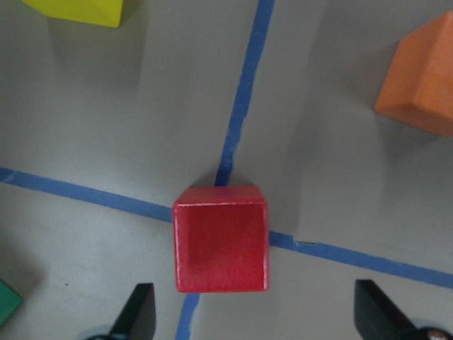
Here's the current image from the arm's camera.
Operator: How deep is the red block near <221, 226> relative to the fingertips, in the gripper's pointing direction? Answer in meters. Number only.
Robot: 0.012
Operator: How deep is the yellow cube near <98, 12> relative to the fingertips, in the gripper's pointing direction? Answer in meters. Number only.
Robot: 0.039
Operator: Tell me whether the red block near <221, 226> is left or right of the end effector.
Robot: left
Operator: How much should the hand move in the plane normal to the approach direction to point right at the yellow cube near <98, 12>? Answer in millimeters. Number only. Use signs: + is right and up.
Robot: -84, 142
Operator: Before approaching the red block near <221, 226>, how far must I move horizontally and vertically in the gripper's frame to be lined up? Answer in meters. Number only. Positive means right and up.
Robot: -0.015, 0.027
